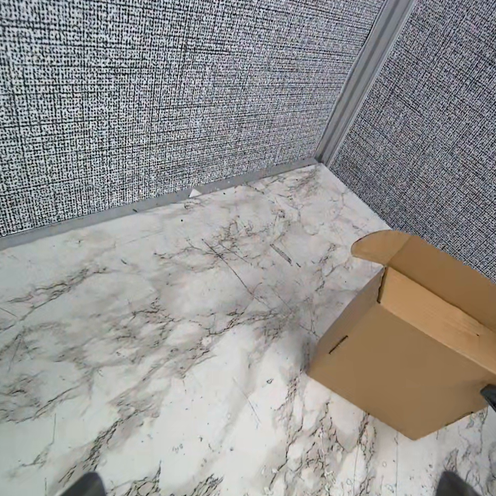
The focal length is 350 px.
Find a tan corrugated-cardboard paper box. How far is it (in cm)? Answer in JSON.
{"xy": [422, 340], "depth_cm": 31.7}
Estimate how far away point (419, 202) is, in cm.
71.4
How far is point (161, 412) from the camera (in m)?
0.332
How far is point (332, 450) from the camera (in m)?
0.374
